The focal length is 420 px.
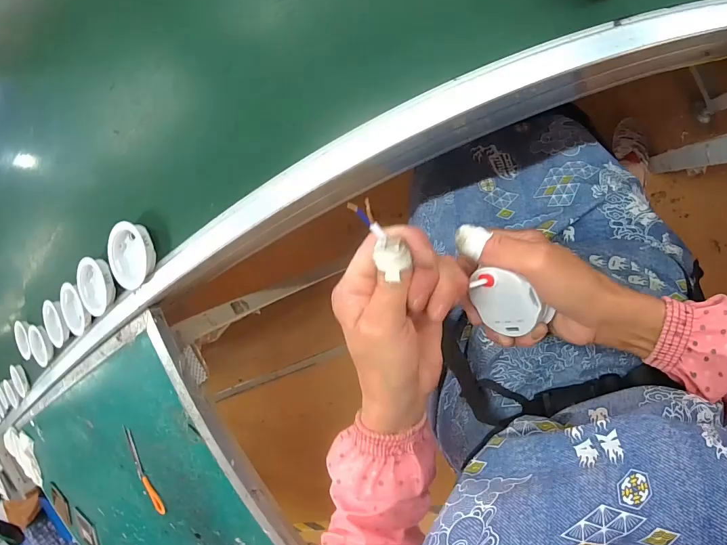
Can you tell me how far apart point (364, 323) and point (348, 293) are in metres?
0.026

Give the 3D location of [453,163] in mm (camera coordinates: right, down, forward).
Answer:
(111, -142, 513)

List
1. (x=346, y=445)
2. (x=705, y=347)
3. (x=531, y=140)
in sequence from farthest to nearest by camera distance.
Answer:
(x=531, y=140)
(x=346, y=445)
(x=705, y=347)

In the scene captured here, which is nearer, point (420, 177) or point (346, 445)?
point (346, 445)

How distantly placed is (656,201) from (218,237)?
94.3 centimetres

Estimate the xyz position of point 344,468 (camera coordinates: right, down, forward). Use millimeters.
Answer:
(-18, 150, 297)

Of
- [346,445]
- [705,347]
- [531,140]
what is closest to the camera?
[705,347]

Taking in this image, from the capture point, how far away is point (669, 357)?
0.243 metres

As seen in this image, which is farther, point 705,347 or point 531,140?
point 531,140

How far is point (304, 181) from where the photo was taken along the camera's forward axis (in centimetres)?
32.6

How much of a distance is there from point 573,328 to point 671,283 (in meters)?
0.173

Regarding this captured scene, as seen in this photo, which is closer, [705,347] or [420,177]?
[705,347]

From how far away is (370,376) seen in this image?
0.261 meters

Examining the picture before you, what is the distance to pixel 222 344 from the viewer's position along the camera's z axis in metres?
1.289

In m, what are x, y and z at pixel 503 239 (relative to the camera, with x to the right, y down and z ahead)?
(0.096, -0.024, 0.278)

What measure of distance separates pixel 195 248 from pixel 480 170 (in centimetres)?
35.1

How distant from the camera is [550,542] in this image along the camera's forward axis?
0.596ft

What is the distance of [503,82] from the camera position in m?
0.255

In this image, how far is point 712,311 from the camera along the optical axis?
0.220 metres

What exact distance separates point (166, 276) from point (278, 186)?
6.44 inches

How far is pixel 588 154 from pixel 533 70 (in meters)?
0.268

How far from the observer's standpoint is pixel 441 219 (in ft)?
1.640

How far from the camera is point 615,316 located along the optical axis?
24.9cm
